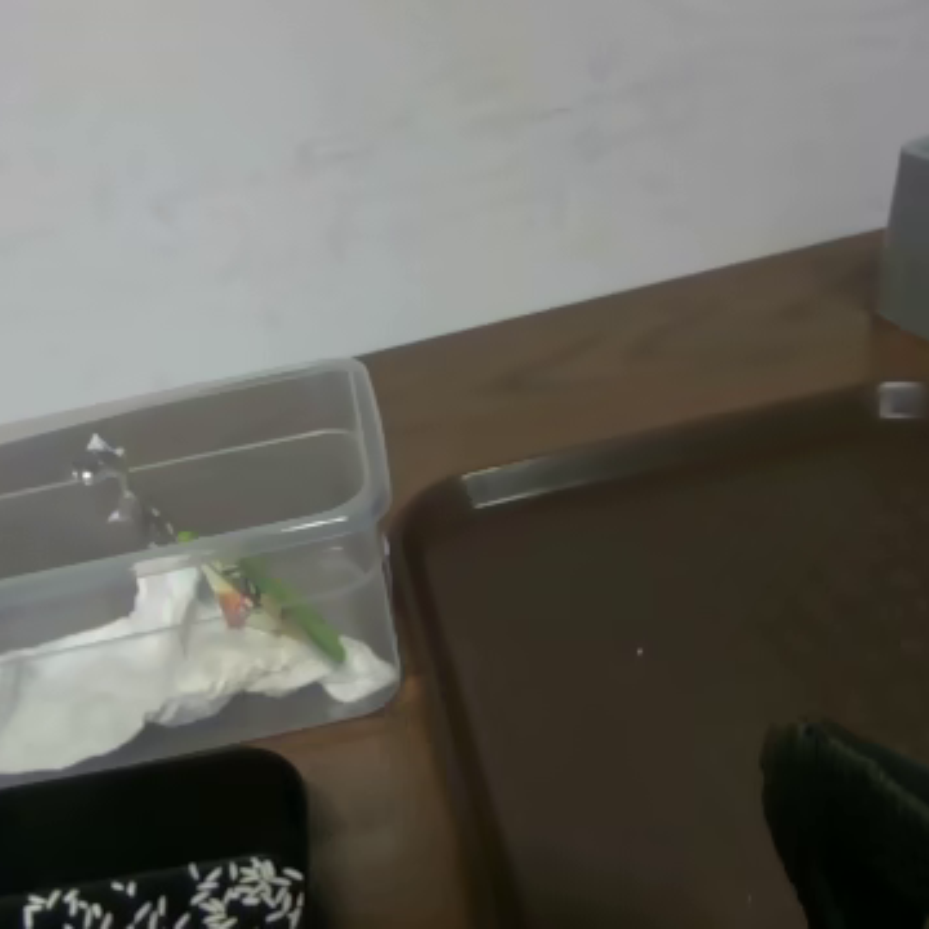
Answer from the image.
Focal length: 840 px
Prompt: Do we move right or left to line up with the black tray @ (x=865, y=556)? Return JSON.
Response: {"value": "right"}

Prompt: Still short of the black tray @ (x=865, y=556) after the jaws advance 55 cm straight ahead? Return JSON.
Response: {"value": false}

